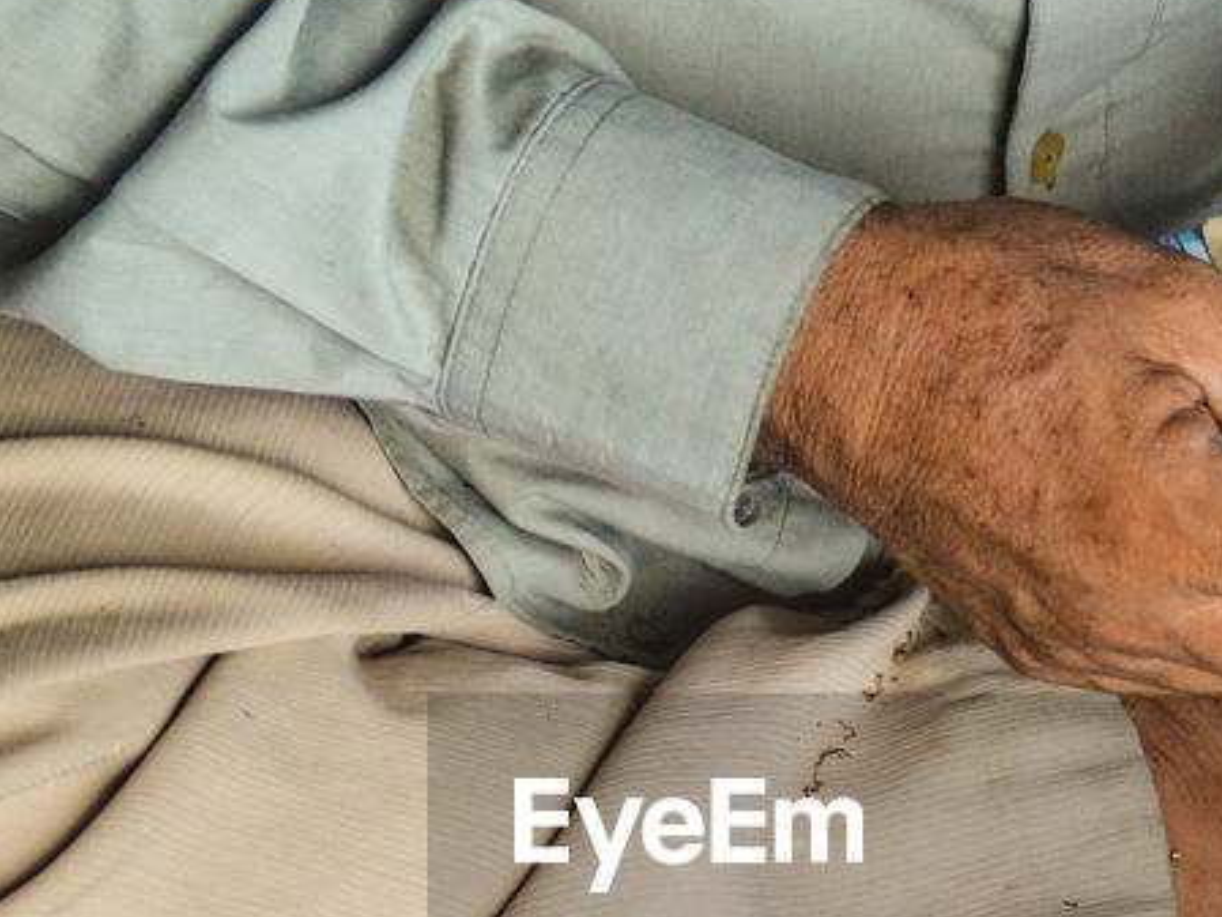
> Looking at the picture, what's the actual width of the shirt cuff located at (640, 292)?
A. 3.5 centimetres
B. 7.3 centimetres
B
